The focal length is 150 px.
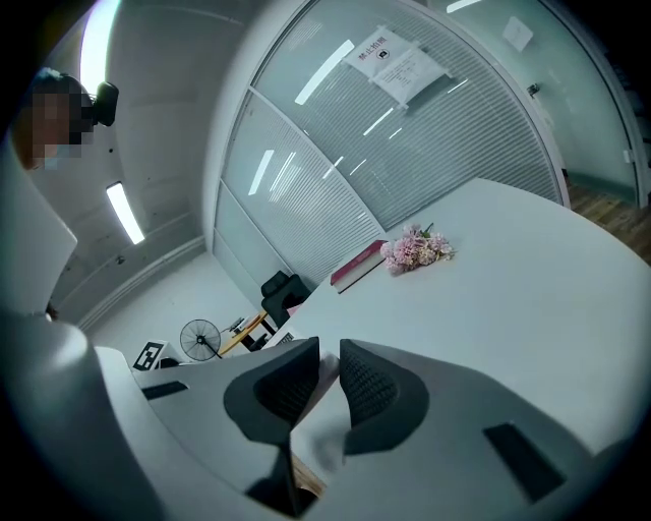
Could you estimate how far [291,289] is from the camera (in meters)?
1.510

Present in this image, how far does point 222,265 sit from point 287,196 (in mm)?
2850

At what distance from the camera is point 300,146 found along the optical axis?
36.97 inches

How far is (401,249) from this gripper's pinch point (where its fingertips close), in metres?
0.320

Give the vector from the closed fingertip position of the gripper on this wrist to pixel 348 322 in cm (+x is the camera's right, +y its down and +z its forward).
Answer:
(5.9, 10.2, 27.8)

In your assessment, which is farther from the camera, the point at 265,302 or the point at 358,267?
the point at 265,302

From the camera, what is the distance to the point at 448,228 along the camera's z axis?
39.9 centimetres

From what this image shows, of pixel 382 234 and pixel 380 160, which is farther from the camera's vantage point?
pixel 382 234

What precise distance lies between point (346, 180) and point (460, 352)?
101.0 centimetres

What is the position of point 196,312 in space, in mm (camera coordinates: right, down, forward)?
(-2784, 1062, 2589)

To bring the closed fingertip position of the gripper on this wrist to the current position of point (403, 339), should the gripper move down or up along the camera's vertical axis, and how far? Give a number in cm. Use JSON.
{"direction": "down", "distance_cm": 7.0}

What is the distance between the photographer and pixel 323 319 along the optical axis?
497mm

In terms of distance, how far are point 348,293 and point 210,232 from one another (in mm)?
3201

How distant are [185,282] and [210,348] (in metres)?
1.538

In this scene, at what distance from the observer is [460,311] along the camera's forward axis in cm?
17.8

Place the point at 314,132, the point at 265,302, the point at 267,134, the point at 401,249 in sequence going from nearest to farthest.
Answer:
the point at 401,249, the point at 314,132, the point at 267,134, the point at 265,302

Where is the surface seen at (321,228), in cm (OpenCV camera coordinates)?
(-5.1, -27.6, 121.7)

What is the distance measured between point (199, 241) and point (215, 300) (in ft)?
4.523

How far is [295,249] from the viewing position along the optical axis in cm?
151.3

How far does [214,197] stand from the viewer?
1.847 m

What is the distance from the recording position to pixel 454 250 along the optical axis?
0.978 ft

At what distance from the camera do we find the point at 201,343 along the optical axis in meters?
2.237

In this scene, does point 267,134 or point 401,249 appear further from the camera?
point 267,134

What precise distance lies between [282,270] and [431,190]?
5.472 feet

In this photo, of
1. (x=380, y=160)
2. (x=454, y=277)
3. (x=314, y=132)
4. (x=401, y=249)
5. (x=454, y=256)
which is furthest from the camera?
(x=314, y=132)

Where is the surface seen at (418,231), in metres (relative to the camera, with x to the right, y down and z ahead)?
(0.218, -0.076, 0.338)

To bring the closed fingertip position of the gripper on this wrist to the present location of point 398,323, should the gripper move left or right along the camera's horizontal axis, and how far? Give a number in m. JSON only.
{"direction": "right", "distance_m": 0.136}
